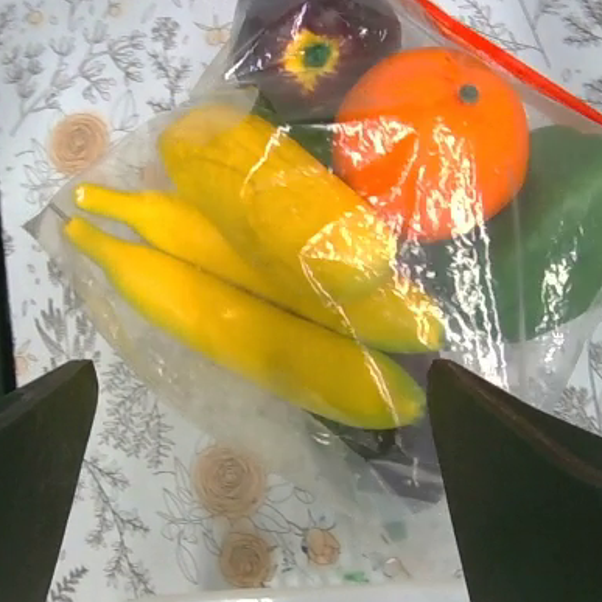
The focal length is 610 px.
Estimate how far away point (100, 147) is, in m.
0.367
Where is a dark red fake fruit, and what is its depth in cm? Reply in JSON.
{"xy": [318, 24], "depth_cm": 24.4}
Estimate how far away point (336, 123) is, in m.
0.234
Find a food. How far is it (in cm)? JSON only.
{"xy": [321, 371], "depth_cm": 23.3}
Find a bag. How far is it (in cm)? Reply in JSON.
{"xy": [369, 199], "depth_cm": 21.9}
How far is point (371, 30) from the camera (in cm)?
24.5
